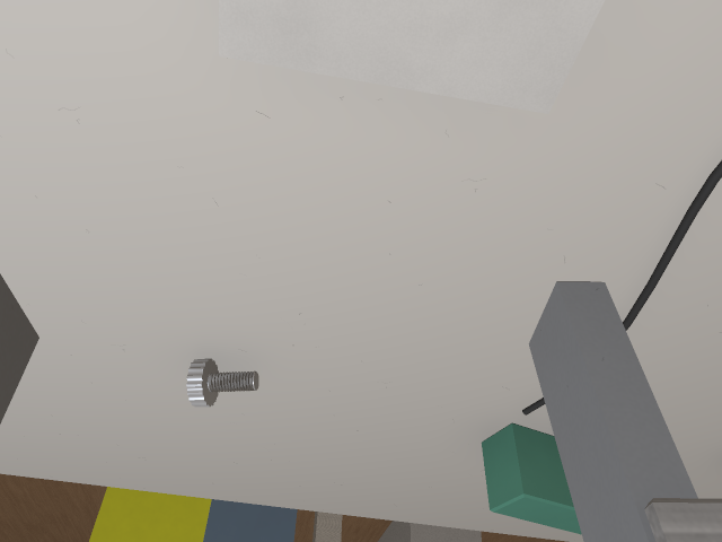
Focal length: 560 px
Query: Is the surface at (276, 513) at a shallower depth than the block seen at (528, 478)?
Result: no
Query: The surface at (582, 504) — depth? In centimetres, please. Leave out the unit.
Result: 10
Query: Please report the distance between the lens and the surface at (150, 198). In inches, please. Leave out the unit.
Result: 10
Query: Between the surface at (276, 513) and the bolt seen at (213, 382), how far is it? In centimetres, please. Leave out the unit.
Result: 161
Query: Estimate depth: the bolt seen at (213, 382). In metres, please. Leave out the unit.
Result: 0.33
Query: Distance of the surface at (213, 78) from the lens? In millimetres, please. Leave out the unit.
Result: 207
